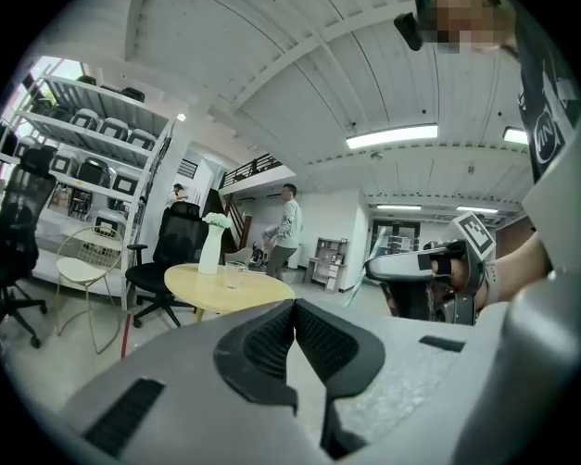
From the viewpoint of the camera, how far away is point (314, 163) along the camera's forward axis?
2.981 meters

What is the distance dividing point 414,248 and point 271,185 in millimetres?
5732

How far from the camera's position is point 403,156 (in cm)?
190.7

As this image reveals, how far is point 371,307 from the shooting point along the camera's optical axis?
2521mm

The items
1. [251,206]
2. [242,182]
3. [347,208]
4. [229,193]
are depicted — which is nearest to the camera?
[347,208]

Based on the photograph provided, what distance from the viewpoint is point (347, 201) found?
3.676 metres

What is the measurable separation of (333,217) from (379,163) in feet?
6.069

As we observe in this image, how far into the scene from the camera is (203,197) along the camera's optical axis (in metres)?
3.278

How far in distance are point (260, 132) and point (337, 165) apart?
1626 millimetres

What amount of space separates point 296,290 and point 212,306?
2866mm

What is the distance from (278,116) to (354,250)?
3.495 meters

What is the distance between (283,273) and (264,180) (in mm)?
2787

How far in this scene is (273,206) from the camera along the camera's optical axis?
17.342 ft

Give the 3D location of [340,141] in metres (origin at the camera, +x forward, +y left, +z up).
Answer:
(2.162, -0.894, 1.637)

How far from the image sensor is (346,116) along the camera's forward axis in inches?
63.18

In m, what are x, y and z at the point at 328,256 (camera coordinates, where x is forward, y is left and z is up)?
(3.739, -1.043, -0.652)

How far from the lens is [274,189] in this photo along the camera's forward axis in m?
4.982

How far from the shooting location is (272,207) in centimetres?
529.4

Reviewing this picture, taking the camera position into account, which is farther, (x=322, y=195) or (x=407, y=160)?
(x=322, y=195)

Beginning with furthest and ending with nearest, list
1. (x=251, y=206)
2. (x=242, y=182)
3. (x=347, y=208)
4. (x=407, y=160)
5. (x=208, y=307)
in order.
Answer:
(x=251, y=206) > (x=242, y=182) > (x=347, y=208) > (x=407, y=160) > (x=208, y=307)

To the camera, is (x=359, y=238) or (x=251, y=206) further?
(x=251, y=206)

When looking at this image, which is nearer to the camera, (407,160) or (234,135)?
(407,160)

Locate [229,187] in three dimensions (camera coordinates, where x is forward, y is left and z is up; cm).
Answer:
(551.4, 259.6, 191.1)
